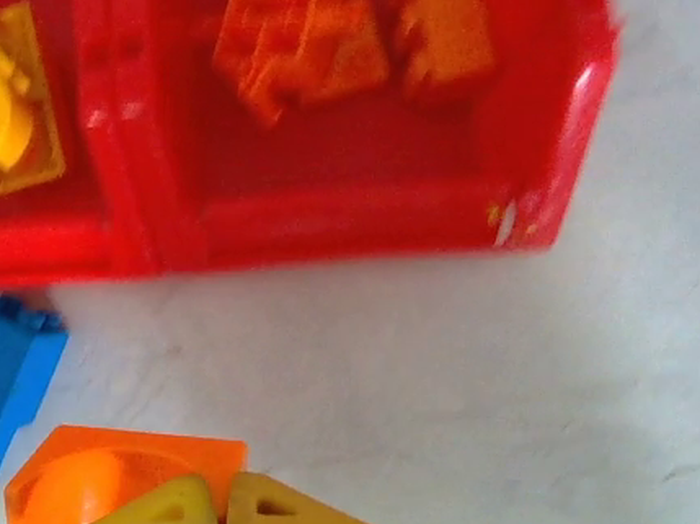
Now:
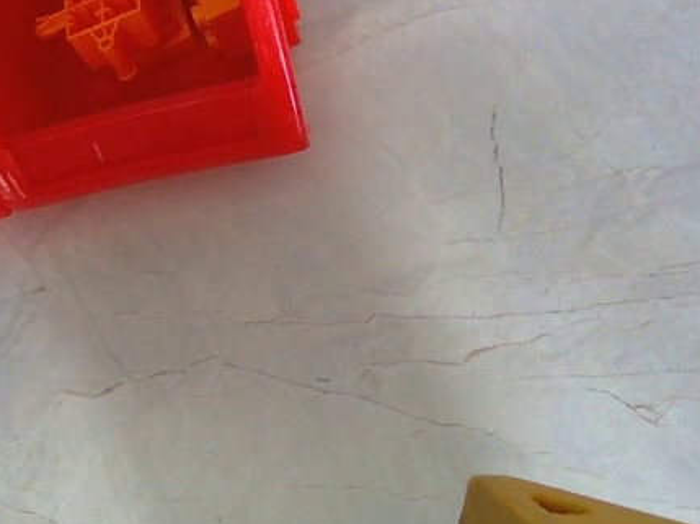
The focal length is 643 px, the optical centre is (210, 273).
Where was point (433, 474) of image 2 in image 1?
out of view
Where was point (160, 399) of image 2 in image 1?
[322, 489]
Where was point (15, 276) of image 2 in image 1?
[140, 333]
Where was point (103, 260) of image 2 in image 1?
[254, 326]
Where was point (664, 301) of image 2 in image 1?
out of view
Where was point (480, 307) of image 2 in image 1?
[686, 425]
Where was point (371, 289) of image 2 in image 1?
[569, 394]
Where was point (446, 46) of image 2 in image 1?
[673, 132]
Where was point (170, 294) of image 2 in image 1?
[337, 375]
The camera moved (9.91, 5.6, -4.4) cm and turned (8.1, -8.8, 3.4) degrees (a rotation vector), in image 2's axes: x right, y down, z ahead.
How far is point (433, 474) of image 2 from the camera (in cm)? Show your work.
In image 1: out of view, so can't triangulate
Depth by eye ≈ 21.5 cm
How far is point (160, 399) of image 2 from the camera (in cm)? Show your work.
In image 1: (322, 489)
Lens distortion: small
With the camera's turn undone = (322, 489) rotated by (-8.1, 8.8, -3.4) degrees = (455, 597)
Shift in x = 455 − 160 = 295 px
Pixels from centre = 455 − 210 = 245 px
Depth = (focal length × move right − pixels from centre × move ahead) ÷ shift = (643 × 9.91 − 245 × (-4.4)) ÷ 295 = (6372.13 − (-1078)) ÷ 295 = 7450.13 ÷ 295 = 25.3 cm
